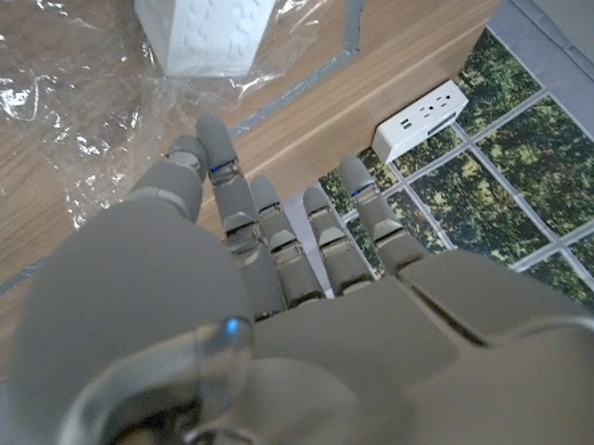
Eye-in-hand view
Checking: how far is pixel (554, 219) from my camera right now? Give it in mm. 504 mm.
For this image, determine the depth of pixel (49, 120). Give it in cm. 18.7 cm.
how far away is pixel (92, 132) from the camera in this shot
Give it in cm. 21.3 cm.
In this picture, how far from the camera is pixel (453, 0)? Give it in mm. 340 mm.
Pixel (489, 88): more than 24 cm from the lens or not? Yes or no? Yes.
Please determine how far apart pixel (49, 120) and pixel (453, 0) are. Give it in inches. 15.7 in.
